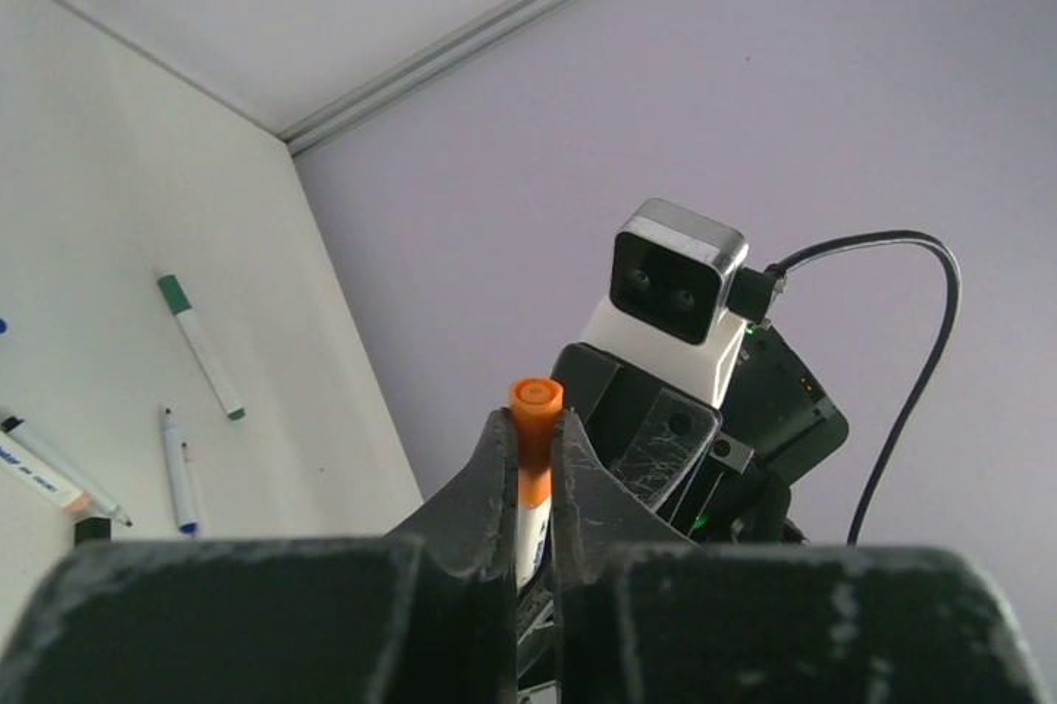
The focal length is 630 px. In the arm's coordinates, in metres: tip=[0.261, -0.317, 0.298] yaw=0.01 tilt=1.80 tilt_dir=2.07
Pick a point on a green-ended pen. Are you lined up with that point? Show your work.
Green-ended pen: pixel (176, 299)
Going straight down, the gripper lands: left of the picture
Gap right in the picture ~ -0.079 m, after correcting for the viewing angle (in raw pixels, the point is right of the landing spot)
Gap up in the picture ~ 0.331 m
Picture right, in the arm's axes = (cos(yaw), sin(yaw)) = (cos(0.01), sin(0.01)) = (1.000, 0.010)
Picture up, in the arm's axes = (-sin(yaw), cos(yaw)) = (-0.010, 1.000)
Move = gap right * picture right + gap up * picture up = -0.079 * (1.000, 0.010) + 0.331 * (-0.010, 1.000) = (-0.082, 0.330) m
New position = tip + move = (0.261, -0.317) + (-0.082, 0.330) = (0.179, 0.013) m
Length of the move = sqrt((-0.082)**2 + 0.330**2) = 0.340 m
Lined up (within 0.02 m)? 0.340 >= 0.02, so no
